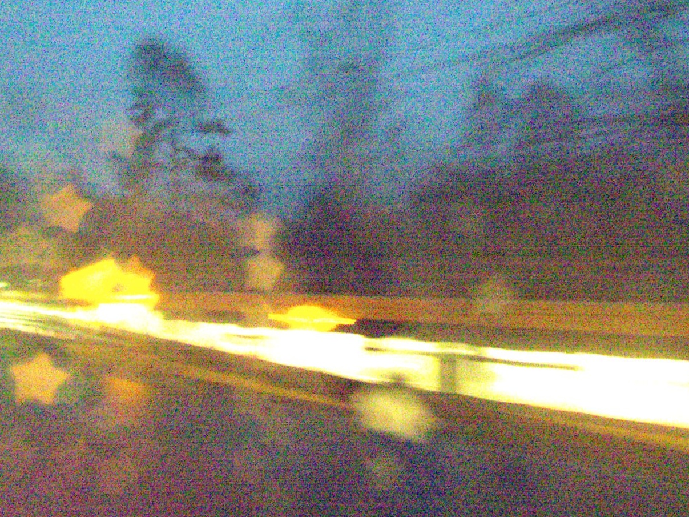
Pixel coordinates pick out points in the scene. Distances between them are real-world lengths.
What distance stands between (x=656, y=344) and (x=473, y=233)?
2608 centimetres

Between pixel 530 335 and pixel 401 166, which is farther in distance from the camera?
pixel 401 166

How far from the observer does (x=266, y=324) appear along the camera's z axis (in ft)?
50.3

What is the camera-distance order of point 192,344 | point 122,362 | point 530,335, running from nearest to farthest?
point 530,335 < point 192,344 < point 122,362

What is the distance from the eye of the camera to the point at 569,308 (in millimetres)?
10727

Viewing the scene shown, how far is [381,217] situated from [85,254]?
40720 mm

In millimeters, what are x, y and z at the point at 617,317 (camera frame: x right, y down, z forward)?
(4713, 991, 10275)

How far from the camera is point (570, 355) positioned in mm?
10741

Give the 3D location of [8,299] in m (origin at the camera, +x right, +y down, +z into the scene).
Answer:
(-15.67, 1.84, 25.41)

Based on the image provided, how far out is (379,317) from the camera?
43.1 feet

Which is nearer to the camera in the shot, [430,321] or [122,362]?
[430,321]

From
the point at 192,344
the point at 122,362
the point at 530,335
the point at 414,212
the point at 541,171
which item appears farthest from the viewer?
the point at 414,212

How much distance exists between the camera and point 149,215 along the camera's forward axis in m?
53.0

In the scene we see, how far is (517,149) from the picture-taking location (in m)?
33.4

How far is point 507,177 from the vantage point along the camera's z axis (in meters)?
34.7

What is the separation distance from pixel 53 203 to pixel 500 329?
58.7 meters

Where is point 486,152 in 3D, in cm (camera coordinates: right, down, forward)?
(892, -652, 3703)

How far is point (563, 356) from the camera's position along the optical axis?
35.7 feet

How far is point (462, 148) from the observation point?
36228mm

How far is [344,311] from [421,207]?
143 feet

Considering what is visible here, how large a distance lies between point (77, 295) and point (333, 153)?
1627 centimetres

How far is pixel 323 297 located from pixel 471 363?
404 cm

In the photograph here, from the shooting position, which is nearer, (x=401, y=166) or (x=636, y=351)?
(x=636, y=351)
